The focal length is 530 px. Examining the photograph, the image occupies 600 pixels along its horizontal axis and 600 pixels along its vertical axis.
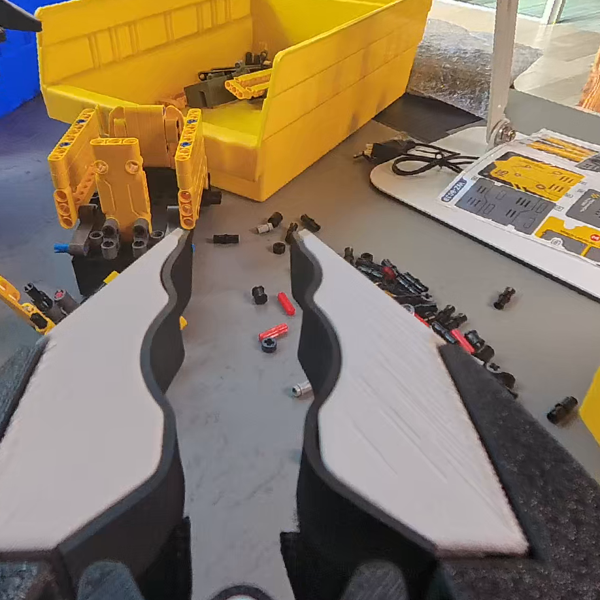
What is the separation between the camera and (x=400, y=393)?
8.7cm

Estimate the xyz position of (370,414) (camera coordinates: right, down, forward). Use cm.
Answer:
(1.0, 1.7, 8.2)

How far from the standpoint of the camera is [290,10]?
0.55 metres

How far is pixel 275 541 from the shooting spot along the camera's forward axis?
188mm

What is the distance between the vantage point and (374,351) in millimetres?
94

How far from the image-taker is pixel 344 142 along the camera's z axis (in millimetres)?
451

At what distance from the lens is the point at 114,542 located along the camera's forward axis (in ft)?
0.21

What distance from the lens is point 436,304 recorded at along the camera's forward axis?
29.5 centimetres

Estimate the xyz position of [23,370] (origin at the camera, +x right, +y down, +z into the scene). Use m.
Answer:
(-0.047, 0.012, 0.084)

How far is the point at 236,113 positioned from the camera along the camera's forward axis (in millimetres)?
479

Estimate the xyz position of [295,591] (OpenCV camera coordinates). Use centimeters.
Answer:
(-0.3, 9.5, 17.6)

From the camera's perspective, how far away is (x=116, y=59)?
436 millimetres
